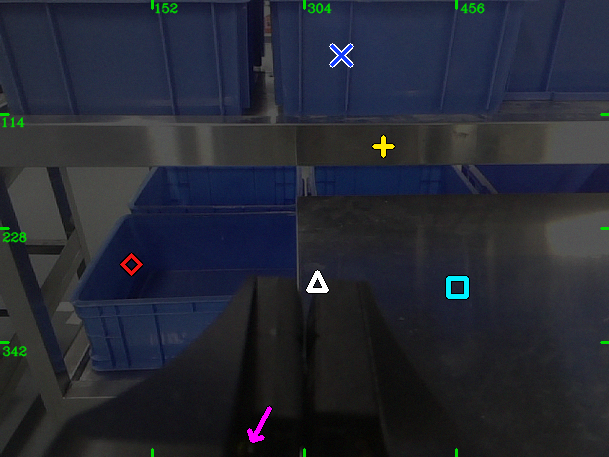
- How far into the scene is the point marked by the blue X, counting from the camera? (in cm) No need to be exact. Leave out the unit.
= 63
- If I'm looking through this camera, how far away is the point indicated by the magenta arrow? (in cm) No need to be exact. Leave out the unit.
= 8
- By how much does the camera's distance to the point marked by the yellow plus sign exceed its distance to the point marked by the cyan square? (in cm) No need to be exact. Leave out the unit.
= 15
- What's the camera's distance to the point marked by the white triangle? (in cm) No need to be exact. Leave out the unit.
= 46
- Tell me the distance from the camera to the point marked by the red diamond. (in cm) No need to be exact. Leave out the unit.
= 119
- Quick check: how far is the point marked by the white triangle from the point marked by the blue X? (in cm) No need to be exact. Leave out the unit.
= 33
